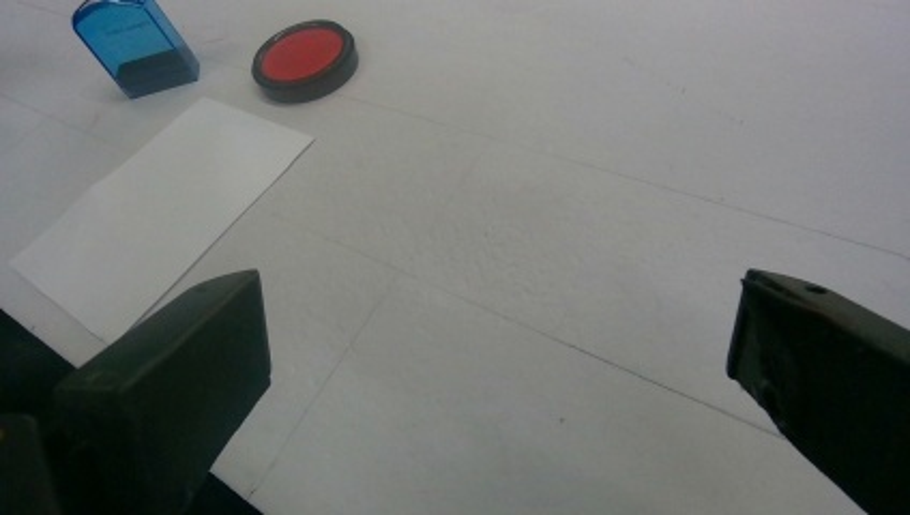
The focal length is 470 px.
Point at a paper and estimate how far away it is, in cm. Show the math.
Position in the image: (134, 232)
Edge pixels: (60, 304), (250, 114)
Size in pixels = sqrt((250 - 60)**2 + (304 - 114)**2) = 269 px
True size ~ 14.6 cm
Distance = focal length * true size / size in pixels = 470 * 14.6 / 269 = 25.5 cm
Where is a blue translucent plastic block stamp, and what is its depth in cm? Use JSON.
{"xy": [125, 28], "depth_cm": 28.9}
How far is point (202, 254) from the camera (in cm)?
23.8
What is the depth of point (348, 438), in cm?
17.9
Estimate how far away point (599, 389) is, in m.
0.175
